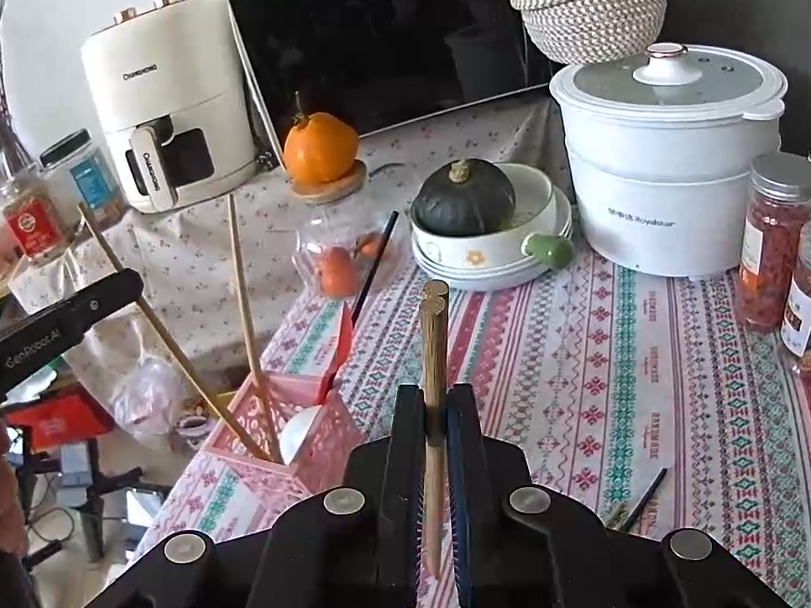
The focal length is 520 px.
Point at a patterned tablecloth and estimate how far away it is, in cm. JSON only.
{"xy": [604, 391], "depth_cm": 39.0}
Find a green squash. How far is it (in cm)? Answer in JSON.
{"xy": [478, 215], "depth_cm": 49.2}
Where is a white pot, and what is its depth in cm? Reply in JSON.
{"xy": [671, 156], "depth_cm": 38.3}
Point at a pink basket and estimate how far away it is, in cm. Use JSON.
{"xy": [301, 433], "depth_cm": 25.2}
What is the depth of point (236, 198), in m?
0.692
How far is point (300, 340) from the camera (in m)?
0.526
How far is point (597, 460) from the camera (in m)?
0.342
